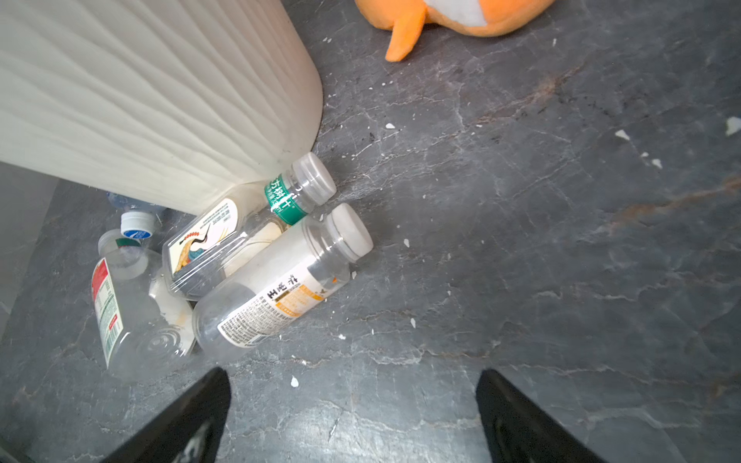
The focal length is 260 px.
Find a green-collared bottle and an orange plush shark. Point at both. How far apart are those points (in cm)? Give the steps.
Green-collared bottle: pixel (209, 248), depth ≈ 21.0 cm
Orange plush shark: pixel (484, 18), depth ≈ 17.4 cm
Gap across the image ≈ 25.2 cm
Depth gap = 21.0 - 17.4 = 3.6 cm
Total distance = √(gap across the image² + depth gap²) = √(25.2² + 3.6²) = 25.5 cm
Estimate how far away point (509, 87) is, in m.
0.20
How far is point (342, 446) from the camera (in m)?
0.19
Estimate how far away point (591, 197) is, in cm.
16.6
